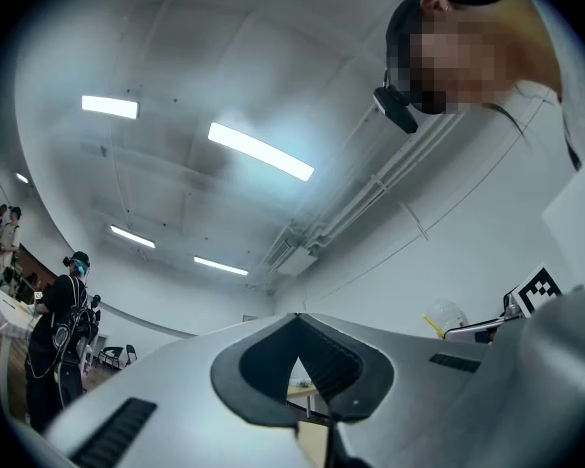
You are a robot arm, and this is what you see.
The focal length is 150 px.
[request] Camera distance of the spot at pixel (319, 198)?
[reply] 285.3 centimetres
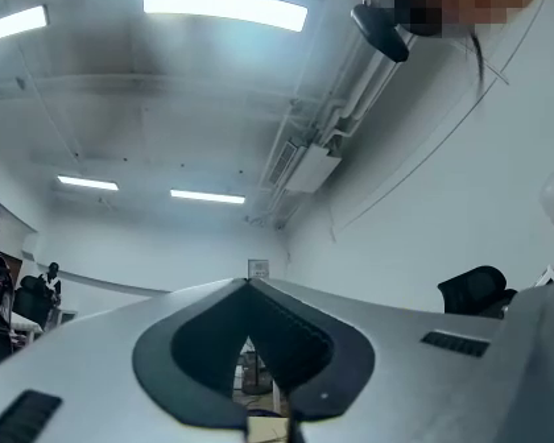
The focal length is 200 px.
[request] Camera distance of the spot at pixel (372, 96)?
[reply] 160.4 centimetres
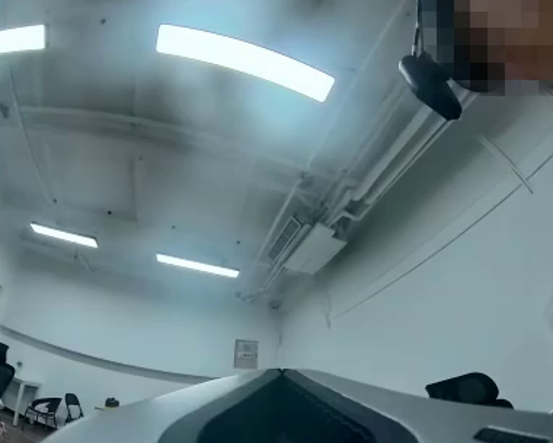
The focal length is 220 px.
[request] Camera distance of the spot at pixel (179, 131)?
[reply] 229.0 centimetres
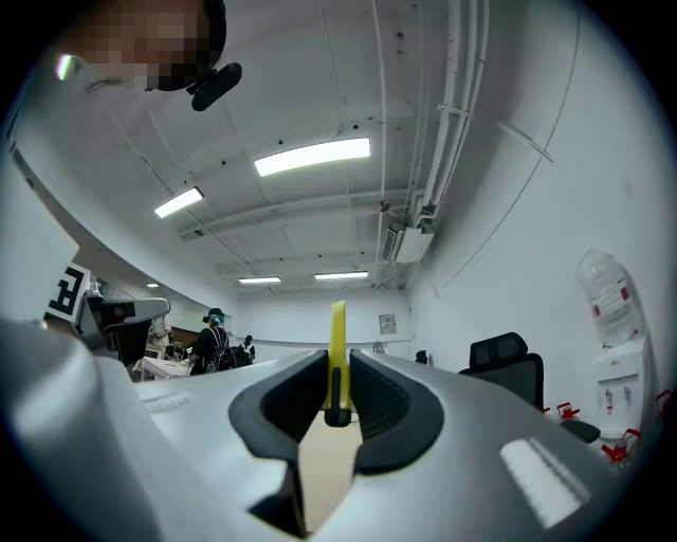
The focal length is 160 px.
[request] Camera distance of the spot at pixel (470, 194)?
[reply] 162.1 centimetres
